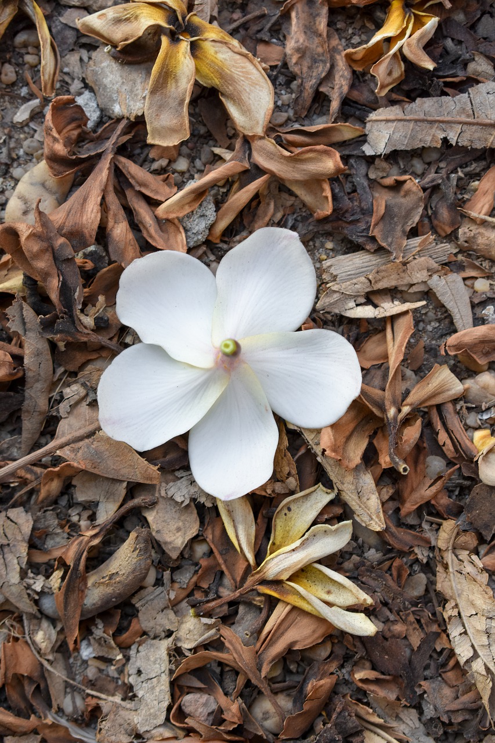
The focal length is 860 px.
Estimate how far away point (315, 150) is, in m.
0.24
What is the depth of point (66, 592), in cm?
23.2
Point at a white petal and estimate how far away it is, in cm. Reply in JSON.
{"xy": [235, 440], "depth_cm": 23.2}
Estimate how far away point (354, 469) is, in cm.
23.8
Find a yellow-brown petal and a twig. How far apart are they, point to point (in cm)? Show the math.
Yellow-brown petal: at (232, 76), depth ≈ 23.8 cm
Twig: at (65, 678), depth ≈ 23.5 cm
Gap across the image ≈ 17.2 cm
Depth gap = 23.8 - 23.5 = 0.3 cm
Straight-line distance = √(gap across the image² + depth gap²) = √(17.2² + 0.3²) = 17.2 cm
